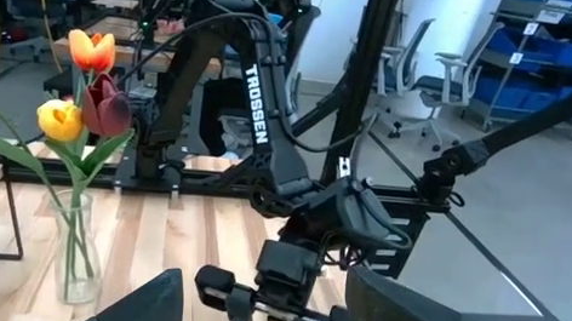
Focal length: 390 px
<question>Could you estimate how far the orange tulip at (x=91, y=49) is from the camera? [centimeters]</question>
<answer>42.3</answer>
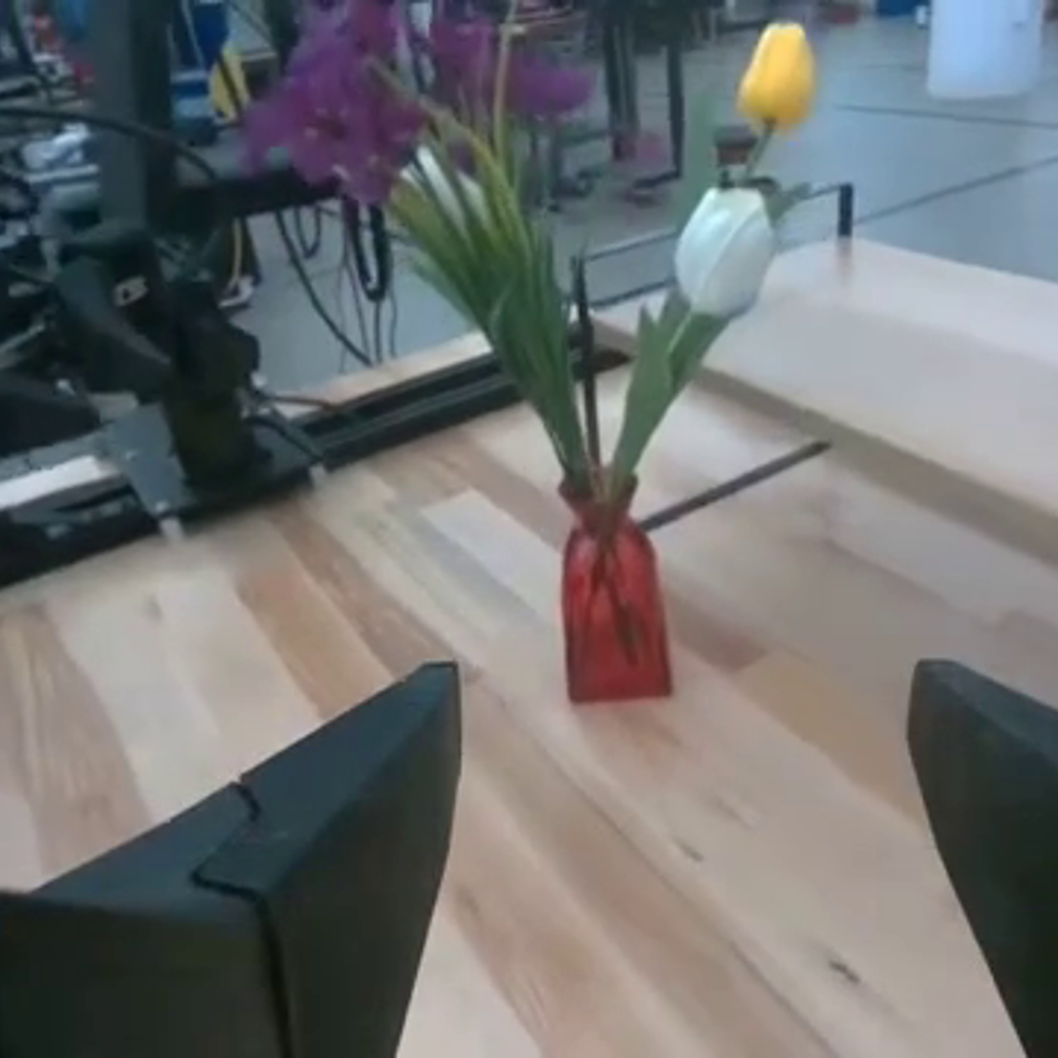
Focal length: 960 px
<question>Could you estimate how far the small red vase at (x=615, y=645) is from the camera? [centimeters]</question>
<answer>45.7</answer>
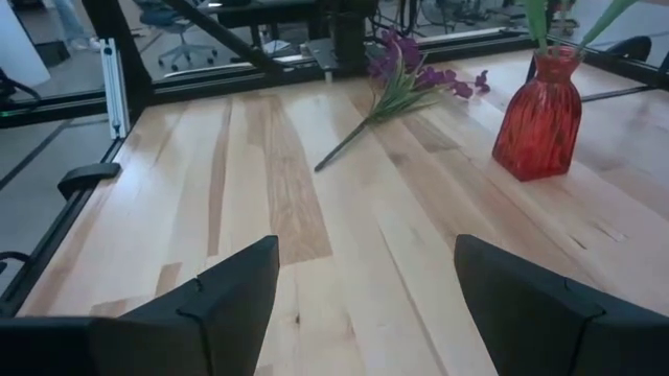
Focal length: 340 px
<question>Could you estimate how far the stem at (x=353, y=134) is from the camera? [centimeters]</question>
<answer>40.6</answer>
